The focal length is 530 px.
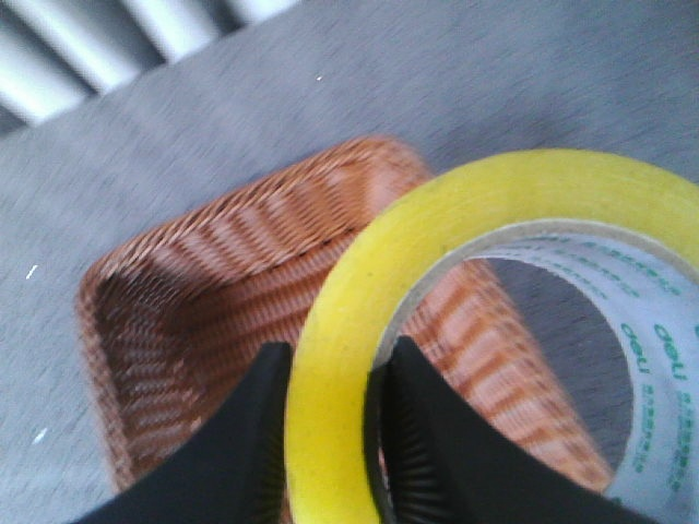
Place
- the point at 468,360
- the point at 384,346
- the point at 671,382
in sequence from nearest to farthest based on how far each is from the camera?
the point at 384,346
the point at 671,382
the point at 468,360

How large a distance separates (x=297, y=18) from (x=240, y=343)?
0.30 metres

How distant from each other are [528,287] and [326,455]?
0.981 feet

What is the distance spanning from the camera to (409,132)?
432mm

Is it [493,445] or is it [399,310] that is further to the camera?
[399,310]

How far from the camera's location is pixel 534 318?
1.171 ft

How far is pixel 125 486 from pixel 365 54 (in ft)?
1.22

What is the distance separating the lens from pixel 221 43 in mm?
498

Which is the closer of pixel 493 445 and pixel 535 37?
pixel 493 445

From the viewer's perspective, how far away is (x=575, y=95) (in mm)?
416

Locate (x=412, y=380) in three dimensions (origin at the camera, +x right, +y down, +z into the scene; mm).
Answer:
(10, 24, 90)

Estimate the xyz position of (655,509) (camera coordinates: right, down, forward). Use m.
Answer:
(0.070, 0.062, 0.123)

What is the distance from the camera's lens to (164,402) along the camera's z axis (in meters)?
0.35

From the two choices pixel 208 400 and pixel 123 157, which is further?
pixel 123 157

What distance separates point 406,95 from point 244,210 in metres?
0.18

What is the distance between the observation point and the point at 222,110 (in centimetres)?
47.1

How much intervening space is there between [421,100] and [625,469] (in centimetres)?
34.9

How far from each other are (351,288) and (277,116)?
1.257 feet

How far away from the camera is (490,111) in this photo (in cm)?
42.6

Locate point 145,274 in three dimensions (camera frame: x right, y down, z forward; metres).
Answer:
(-0.141, 0.025, 0.372)

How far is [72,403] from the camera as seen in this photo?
0.41 m

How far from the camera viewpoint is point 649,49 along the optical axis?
0.41 meters

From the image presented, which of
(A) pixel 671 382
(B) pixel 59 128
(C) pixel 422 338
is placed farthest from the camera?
(B) pixel 59 128
